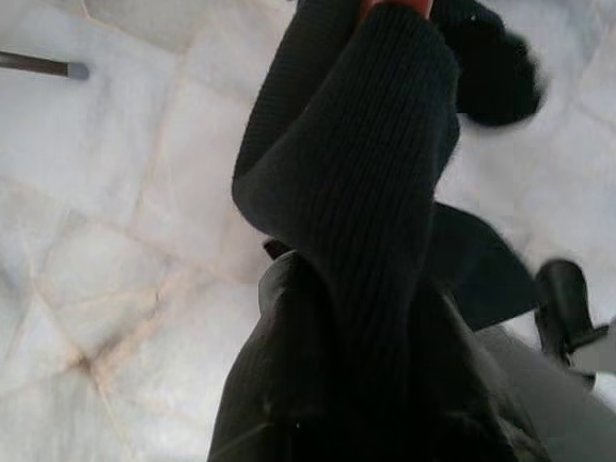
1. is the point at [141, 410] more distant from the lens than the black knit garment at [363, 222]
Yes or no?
yes
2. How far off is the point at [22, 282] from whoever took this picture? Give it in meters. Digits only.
0.715
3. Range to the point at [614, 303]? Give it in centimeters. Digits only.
62.2
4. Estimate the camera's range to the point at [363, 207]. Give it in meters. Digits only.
0.062
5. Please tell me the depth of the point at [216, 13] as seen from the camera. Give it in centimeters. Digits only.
66.7
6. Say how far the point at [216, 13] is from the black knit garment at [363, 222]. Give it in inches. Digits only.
27.9
